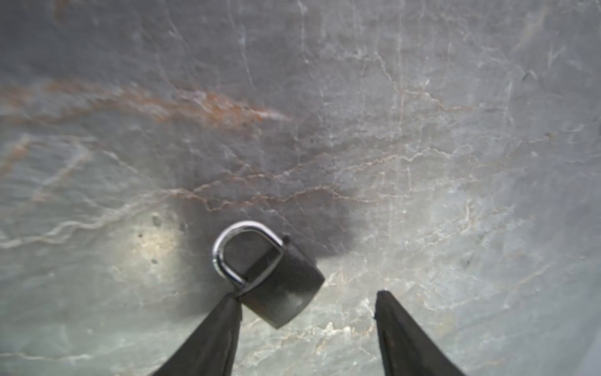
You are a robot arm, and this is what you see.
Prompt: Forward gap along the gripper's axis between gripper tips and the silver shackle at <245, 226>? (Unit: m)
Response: Roughly 0.014 metres ahead of the tips.

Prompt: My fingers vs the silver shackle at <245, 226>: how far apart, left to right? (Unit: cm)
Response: Just about 2.5 centimetres to the left.

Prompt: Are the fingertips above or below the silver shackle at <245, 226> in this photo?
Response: The fingertips appear below the silver shackle at <245, 226> in the photo.

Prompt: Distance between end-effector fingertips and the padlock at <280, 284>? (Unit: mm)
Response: About 16 millimetres from the padlock at <280, 284>.

